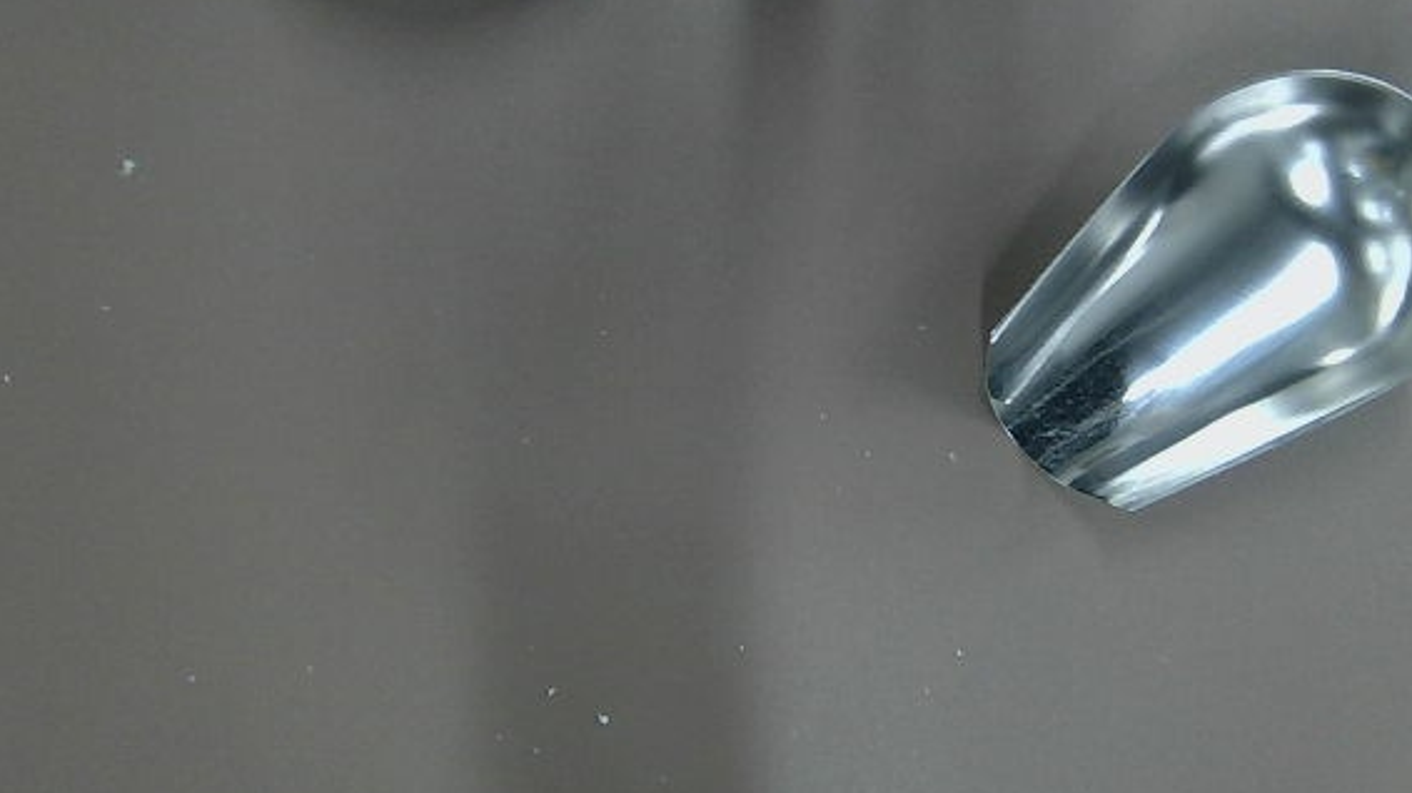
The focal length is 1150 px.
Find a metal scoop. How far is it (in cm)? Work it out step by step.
Position in the image: (1293, 253)
Edge pixels: (1220, 100), (1362, 400)
Span in the image = √((1362 - 1220)² + (400 - 100)²) = 332 px
Physical span ≈ 9.8 cm
Distance = focal length · physical span / span in the image = 1150 · 9.8 / 332 = 33.9 cm
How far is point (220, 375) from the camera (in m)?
0.387
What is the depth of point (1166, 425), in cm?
35.0
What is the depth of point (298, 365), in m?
0.385
